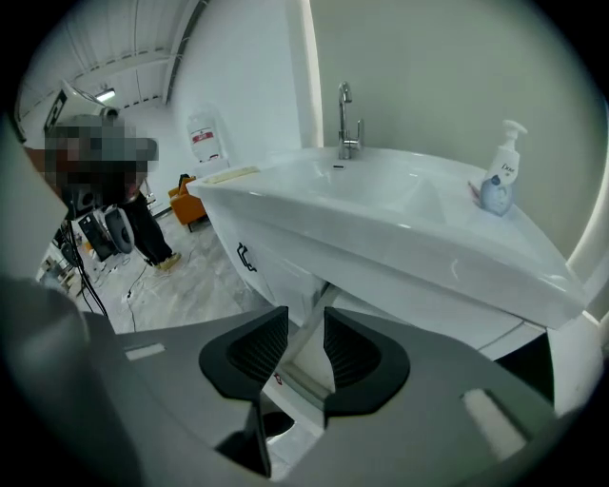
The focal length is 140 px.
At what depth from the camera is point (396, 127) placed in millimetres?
454

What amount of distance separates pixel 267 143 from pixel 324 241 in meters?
0.87

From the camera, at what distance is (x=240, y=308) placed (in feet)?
2.73

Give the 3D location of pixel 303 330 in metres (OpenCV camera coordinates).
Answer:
(-0.006, 0.179, 0.251)

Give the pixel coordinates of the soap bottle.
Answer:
(496,181)

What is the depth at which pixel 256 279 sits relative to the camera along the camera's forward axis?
1.978ft

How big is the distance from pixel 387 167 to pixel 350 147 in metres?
0.15

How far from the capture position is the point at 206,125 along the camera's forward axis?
0.94 meters

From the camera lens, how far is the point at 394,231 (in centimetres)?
11.0

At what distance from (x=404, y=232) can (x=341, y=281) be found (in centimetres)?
13.3

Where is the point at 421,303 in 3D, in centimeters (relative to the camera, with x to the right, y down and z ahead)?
(13.9, 8.0, 13.8)

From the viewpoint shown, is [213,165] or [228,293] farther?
[213,165]

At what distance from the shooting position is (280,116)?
0.60 m

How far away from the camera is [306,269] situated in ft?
0.88

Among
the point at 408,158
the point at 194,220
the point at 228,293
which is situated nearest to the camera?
the point at 408,158

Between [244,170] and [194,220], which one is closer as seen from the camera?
[244,170]

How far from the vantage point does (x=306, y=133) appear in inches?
24.81

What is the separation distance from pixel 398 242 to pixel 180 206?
7.433ft
